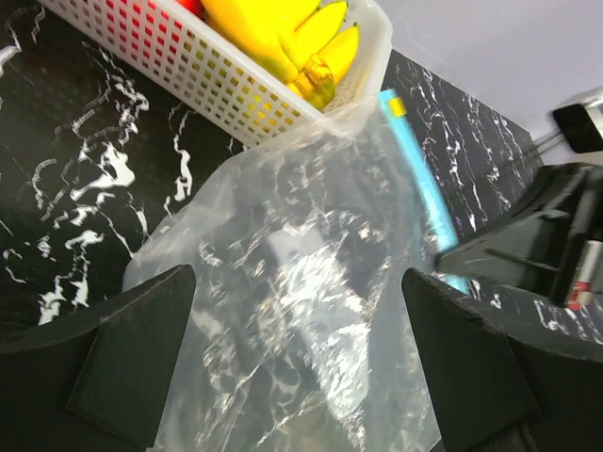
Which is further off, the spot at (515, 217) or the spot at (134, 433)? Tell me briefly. It's the spot at (515, 217).
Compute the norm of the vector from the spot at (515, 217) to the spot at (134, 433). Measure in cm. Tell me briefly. About 27.2cm, straight-line.
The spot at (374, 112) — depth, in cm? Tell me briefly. I'd estimate 30.0cm.
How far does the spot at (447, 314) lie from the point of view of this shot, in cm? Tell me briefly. Somewhere near 10.6cm.
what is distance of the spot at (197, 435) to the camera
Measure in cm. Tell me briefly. Looks like 23.7cm.
